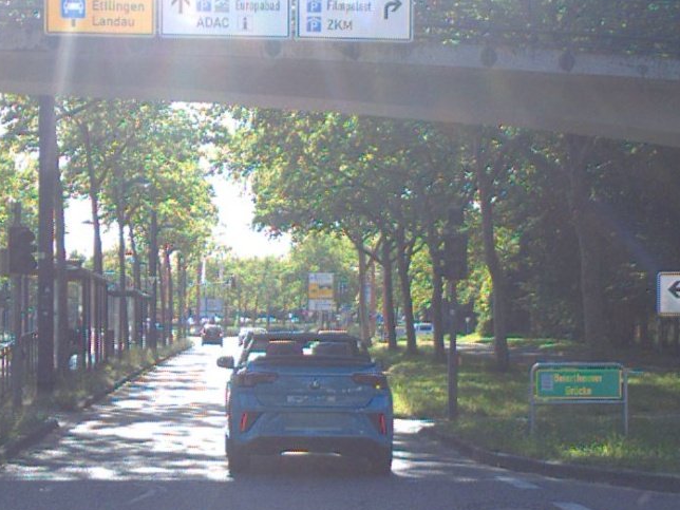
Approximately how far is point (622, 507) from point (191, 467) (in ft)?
18.3

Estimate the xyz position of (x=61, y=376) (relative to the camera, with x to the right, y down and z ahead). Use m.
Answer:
(-5.76, 2.41, 35.00)

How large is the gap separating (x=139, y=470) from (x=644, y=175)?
1509 inches

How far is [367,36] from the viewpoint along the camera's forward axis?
85.8ft

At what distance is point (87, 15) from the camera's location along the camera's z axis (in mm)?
25465

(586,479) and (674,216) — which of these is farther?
(674,216)

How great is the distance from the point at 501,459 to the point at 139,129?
34.1 m

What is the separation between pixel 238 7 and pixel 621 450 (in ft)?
33.8

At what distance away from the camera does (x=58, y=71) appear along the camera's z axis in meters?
26.9

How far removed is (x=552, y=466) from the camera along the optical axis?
18449 millimetres

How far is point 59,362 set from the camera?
1516 inches

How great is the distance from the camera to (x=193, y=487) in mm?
16120

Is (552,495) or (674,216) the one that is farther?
(674,216)

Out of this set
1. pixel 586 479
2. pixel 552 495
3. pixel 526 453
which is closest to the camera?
pixel 552 495

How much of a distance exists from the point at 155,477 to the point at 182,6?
1031 cm

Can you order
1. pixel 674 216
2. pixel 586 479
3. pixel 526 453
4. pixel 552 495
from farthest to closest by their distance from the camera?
pixel 674 216, pixel 526 453, pixel 586 479, pixel 552 495

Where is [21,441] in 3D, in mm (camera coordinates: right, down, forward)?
(-3794, 2120, 20063)

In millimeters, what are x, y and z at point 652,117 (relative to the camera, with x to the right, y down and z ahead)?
(5086, -2136, 28447)

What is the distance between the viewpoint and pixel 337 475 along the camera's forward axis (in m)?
17.6

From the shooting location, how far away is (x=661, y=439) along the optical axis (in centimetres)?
2063

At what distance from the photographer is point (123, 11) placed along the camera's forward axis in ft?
83.8

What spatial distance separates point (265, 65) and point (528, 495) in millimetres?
12598
